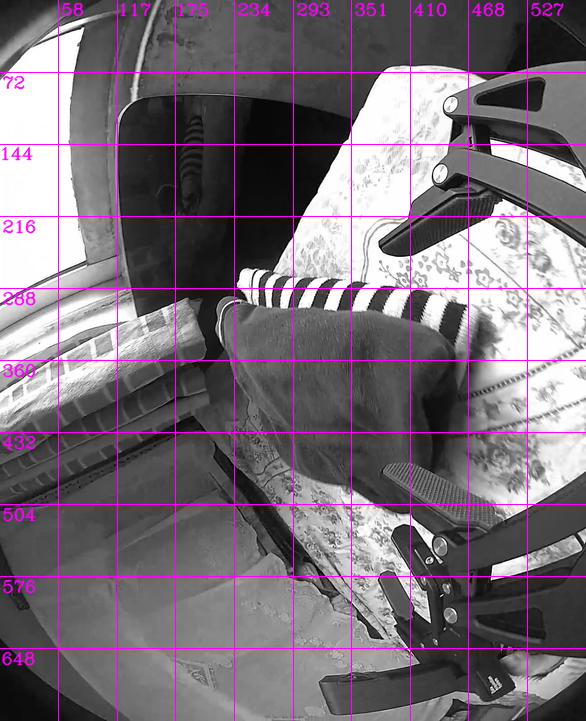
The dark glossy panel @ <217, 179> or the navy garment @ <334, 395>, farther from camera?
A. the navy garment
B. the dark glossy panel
B
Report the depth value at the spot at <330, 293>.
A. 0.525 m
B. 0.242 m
B
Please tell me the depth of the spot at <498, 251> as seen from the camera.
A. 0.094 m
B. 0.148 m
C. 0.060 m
B
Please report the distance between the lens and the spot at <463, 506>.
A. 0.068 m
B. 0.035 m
A
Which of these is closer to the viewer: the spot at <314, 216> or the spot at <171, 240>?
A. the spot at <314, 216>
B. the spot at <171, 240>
A
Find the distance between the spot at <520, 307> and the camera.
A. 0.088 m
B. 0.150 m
B
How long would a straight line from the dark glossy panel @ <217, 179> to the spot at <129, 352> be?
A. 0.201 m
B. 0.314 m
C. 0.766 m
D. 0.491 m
B
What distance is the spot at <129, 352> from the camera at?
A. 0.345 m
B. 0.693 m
A
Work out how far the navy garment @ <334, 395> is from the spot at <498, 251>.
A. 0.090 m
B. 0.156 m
B
